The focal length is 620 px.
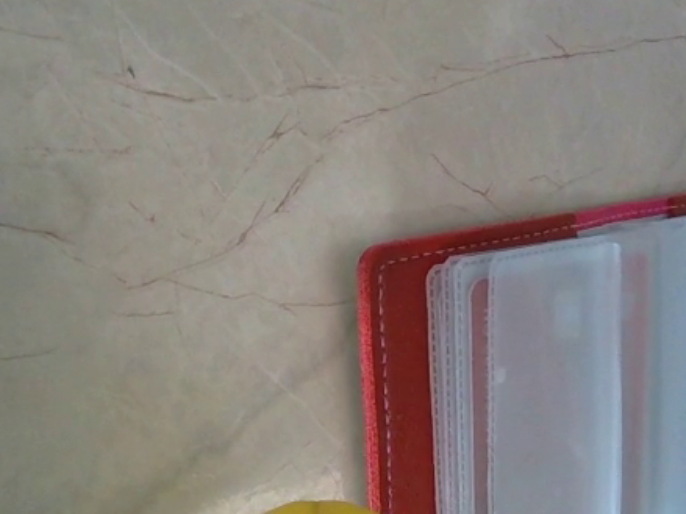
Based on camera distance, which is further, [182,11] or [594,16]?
[594,16]

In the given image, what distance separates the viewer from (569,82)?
145 millimetres

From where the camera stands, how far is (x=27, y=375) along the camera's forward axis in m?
0.083

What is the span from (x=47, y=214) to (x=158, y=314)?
22mm

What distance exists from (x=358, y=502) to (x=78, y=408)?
5.8 centimetres

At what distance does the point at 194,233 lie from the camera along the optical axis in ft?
0.317

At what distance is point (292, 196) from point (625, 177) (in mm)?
96

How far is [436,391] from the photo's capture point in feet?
0.382

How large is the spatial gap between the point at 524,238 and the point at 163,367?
0.258 feet

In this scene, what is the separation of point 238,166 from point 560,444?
93mm

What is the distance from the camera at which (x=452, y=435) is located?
0.119 meters

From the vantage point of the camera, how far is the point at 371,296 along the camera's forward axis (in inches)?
4.30

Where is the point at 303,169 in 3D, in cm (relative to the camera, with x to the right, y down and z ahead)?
(-0.7, -1.5, 10.7)

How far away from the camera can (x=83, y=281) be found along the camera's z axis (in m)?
0.087

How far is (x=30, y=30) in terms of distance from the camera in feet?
0.270

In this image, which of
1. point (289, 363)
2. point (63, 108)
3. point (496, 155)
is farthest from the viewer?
point (496, 155)

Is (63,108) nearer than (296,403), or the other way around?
(63,108)

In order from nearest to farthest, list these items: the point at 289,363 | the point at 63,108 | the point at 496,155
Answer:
the point at 63,108 < the point at 289,363 < the point at 496,155

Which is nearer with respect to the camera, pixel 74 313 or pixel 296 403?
pixel 74 313

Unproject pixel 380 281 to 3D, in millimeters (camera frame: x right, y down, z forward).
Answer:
(7, 5, 110)

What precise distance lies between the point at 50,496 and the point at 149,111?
0.059 m

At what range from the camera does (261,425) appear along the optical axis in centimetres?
10.5

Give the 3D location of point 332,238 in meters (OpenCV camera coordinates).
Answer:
(-0.002, -0.003, 0.111)
